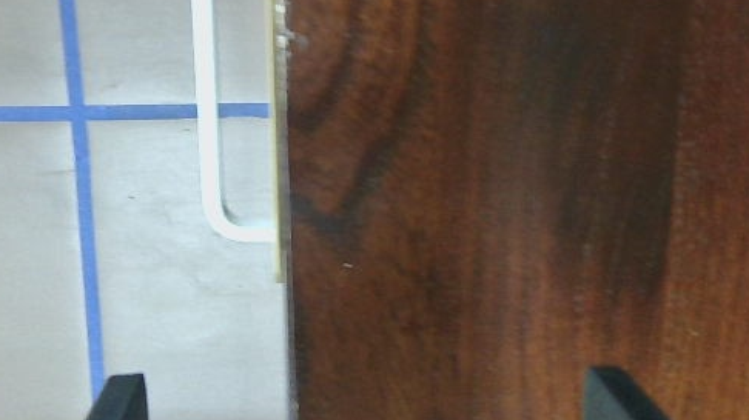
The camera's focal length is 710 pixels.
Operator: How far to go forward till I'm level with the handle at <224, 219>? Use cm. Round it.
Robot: 16 cm
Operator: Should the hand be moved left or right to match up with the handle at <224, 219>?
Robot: left
